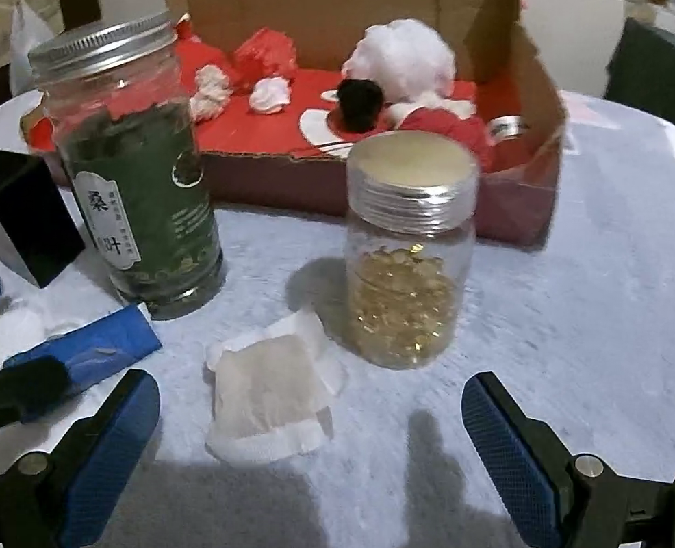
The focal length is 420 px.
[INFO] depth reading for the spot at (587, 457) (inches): 2.8
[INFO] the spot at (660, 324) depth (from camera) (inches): 6.3
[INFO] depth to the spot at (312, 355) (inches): 6.1
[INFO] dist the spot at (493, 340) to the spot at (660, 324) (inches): 3.7
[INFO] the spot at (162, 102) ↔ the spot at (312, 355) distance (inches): 4.2
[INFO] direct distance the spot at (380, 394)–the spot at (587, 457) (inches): 3.4
